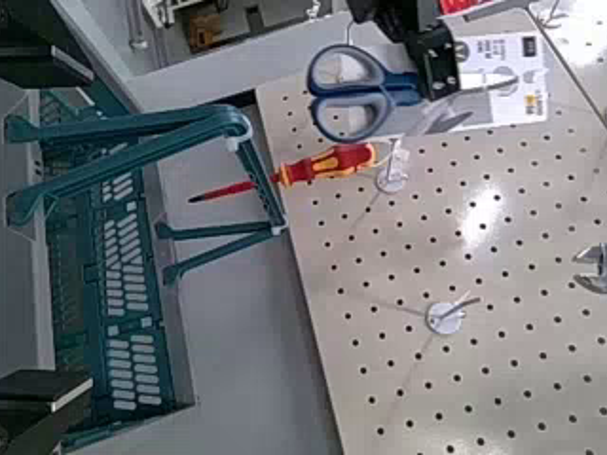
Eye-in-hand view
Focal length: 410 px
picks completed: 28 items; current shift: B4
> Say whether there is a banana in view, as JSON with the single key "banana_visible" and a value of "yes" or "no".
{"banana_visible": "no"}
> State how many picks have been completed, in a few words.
28 items
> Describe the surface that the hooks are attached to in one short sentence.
It is a pale board with rows of small round holes.
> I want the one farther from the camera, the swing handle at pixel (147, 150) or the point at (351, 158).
point at (351, 158)
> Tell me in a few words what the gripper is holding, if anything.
Nothing, it's open
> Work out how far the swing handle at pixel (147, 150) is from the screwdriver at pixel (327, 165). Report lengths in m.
0.248
